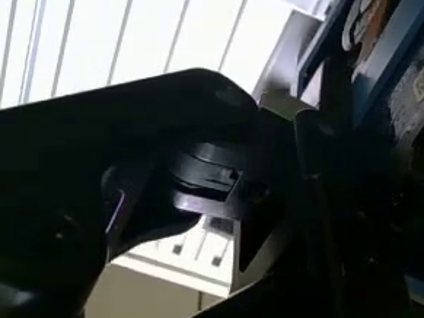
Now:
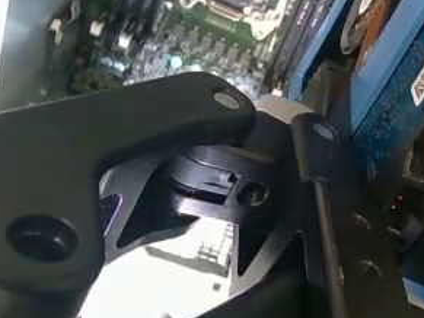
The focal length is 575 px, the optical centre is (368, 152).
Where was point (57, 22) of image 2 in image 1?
out of view
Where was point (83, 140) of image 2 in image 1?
on the gripper
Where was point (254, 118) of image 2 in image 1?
on the gripper
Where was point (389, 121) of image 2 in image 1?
moved
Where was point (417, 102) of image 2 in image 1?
moved
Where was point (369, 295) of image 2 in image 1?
on the gripper
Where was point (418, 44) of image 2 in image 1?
moved
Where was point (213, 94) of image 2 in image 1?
on the gripper
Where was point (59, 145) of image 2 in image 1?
on the gripper
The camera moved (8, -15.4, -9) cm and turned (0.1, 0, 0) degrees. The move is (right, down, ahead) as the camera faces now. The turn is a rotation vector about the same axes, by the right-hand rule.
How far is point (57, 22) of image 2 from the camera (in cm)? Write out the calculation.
Same point in image 1: out of view, so can't triangulate
Depth ≈ 38.0 cm
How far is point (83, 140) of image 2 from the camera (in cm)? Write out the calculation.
Same point in image 1: it moves with the camera, so can't triangulate
Depth ≈ 7.9 cm
